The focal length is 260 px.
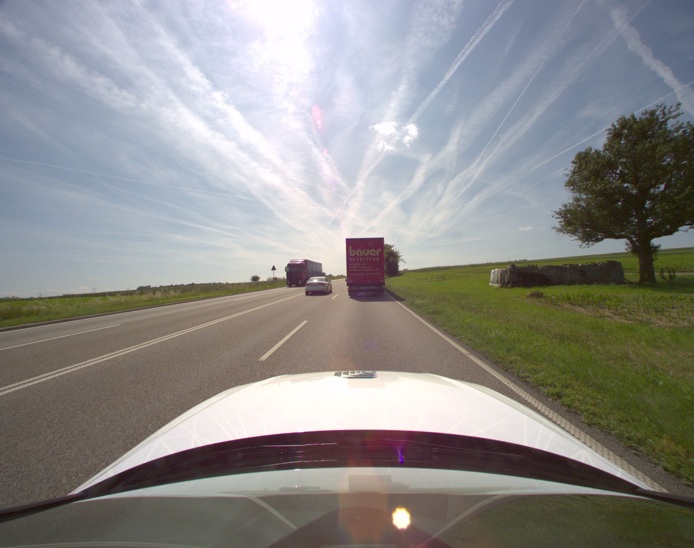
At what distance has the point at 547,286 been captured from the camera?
1851 centimetres

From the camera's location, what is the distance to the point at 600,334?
18.8 feet

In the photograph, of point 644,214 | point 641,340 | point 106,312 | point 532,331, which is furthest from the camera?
point 644,214

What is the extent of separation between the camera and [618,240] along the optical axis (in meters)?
17.8

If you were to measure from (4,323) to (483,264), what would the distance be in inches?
3275

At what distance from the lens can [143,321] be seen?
9.53 m

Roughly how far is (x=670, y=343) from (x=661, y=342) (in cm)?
15

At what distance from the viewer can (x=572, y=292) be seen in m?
14.1

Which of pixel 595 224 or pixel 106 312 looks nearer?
pixel 106 312

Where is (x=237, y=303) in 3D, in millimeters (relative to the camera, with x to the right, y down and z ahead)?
(-6795, 1793, 15496)

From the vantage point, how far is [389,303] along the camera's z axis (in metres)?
13.4

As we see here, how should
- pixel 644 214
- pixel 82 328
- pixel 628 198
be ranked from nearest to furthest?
pixel 82 328 < pixel 644 214 < pixel 628 198

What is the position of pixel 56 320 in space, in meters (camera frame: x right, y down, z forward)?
(-11.24, 1.80, 9.88)

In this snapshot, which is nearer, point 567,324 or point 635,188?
point 567,324

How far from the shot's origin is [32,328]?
879cm

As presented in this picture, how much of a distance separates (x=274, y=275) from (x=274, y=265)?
4.56ft

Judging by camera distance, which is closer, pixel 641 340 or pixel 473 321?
pixel 641 340

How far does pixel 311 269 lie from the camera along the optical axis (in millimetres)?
43341

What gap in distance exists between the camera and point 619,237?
19.1m

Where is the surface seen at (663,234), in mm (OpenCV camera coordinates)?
(21306, -2581, 17767)

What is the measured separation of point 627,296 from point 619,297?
1.02 meters

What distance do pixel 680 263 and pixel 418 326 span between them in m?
42.0

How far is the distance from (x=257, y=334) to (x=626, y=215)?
996 inches
